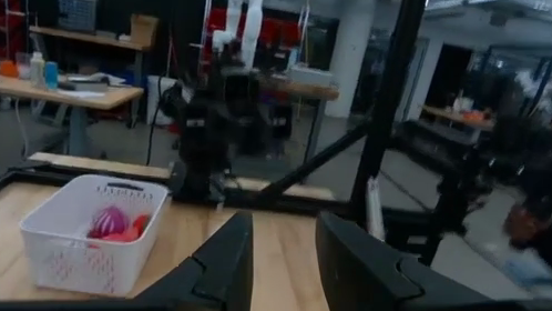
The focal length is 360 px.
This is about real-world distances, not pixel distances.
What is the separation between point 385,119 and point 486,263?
7.767 feet

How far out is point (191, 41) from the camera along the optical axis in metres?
4.314

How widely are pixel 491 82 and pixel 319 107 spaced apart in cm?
340.4

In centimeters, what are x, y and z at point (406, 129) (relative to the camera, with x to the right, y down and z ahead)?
(34.2, -6.8, 97.5)

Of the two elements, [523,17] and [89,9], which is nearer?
[89,9]

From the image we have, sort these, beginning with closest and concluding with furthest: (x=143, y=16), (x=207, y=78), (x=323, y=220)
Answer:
1. (x=323, y=220)
2. (x=207, y=78)
3. (x=143, y=16)

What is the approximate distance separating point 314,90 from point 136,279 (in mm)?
2096

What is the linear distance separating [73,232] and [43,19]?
4.274m

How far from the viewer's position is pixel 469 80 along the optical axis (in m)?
4.932

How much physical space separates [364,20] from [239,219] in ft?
17.201

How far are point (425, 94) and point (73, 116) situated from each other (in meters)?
4.399

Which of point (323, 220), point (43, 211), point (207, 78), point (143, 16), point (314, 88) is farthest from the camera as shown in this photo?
point (143, 16)

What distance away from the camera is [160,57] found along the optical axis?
426.7 cm

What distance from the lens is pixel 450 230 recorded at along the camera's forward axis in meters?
0.878

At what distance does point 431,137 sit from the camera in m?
0.926

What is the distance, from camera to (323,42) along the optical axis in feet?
15.963

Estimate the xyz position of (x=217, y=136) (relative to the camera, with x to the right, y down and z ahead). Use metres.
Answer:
(-0.095, -0.031, 0.574)

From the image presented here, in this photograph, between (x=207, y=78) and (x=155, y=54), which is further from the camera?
(x=155, y=54)

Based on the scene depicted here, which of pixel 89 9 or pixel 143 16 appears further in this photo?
pixel 143 16

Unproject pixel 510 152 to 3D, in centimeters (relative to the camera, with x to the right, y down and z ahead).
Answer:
(47.3, -0.5, 75.5)

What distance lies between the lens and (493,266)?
8.446ft

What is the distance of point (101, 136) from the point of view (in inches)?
147.33

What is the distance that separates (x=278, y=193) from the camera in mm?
787
